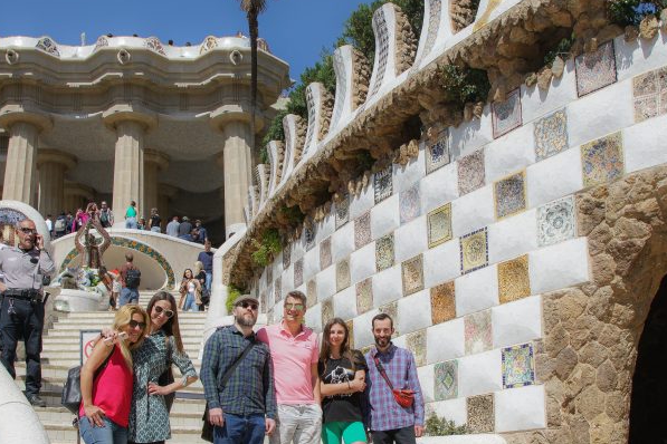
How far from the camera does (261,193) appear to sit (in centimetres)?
1651

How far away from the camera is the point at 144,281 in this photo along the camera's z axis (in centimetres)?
2897

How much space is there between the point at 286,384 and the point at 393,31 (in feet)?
17.9

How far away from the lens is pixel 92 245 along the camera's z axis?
20692 millimetres

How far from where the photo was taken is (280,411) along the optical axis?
7.17 m

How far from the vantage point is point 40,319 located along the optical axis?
30.5ft

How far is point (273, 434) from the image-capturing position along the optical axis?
7.09 meters

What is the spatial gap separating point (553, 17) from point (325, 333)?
3384mm

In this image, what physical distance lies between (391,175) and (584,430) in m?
3.93

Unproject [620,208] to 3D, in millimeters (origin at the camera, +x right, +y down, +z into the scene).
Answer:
(2207, -107, 7814)

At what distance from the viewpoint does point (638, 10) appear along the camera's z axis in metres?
8.19

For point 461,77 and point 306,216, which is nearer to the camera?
point 461,77

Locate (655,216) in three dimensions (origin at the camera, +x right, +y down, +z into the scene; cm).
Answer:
(243, -4, 767)

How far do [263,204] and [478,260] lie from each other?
6.73m

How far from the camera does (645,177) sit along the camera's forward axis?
25.4ft

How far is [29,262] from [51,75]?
30.0 metres

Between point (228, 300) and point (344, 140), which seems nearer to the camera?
point (344, 140)

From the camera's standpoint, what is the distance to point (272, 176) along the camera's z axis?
15.7m

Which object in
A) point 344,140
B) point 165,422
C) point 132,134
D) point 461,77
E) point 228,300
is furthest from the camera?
point 132,134

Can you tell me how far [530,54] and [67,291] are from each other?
10.7 meters

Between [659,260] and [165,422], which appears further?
[659,260]

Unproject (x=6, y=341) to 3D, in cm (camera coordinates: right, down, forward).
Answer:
(-297, 109, 902)

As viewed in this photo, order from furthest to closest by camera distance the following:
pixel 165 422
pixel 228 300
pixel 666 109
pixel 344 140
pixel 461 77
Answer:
pixel 228 300 > pixel 344 140 > pixel 461 77 > pixel 666 109 > pixel 165 422
